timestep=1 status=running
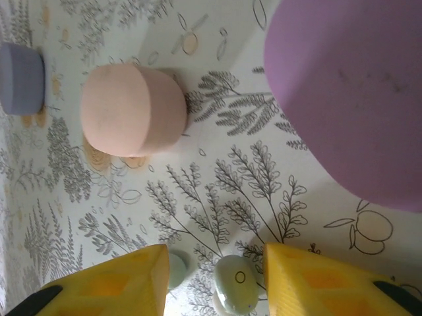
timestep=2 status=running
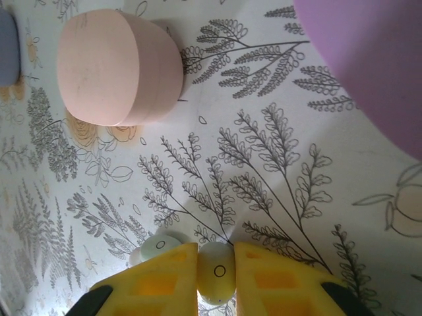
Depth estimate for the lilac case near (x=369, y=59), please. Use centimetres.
Approximately 4.1 centimeters

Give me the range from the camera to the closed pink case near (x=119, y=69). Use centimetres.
Approximately 8.2 centimeters

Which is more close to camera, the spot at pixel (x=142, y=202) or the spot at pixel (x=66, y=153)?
The spot at pixel (x=142, y=202)

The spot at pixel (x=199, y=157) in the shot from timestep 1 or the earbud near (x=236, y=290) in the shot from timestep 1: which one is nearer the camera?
The earbud near (x=236, y=290) in the shot from timestep 1

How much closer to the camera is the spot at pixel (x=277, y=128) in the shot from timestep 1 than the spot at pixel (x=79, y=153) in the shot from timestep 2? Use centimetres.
7.0 centimeters

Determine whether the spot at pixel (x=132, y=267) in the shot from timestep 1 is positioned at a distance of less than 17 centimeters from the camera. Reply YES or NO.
YES

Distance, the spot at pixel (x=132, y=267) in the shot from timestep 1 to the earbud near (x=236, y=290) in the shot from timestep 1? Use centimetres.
Approximately 4.1 centimeters

